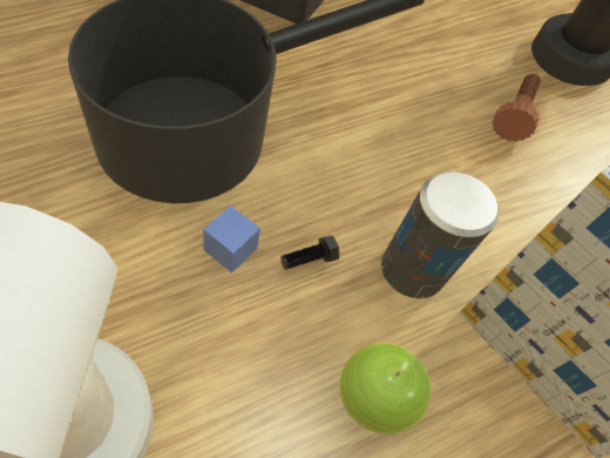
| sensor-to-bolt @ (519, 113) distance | 64.2cm |
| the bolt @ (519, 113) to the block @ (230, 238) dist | 37.5cm |
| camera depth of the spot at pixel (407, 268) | 49.5cm |
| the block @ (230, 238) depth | 49.0cm |
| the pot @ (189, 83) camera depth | 64.3cm |
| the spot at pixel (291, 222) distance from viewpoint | 55.9cm |
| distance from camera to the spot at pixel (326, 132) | 63.9cm |
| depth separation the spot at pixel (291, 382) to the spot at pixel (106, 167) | 7.6cm |
